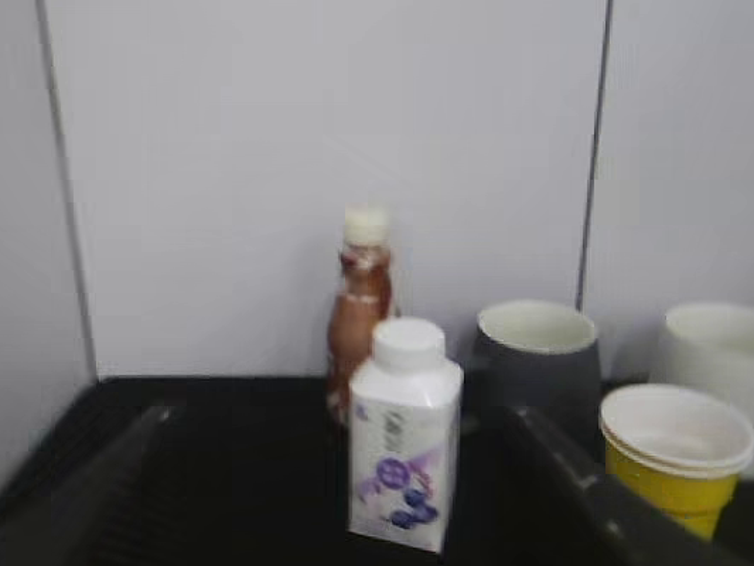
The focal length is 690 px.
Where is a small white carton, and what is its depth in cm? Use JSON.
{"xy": [403, 436], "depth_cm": 38.6}
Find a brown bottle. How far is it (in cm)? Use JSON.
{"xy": [361, 312], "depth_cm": 51.0}
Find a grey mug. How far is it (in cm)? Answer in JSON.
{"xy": [535, 357], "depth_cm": 48.3}
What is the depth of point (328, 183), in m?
0.571
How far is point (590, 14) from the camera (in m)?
0.519
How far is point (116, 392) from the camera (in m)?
0.593
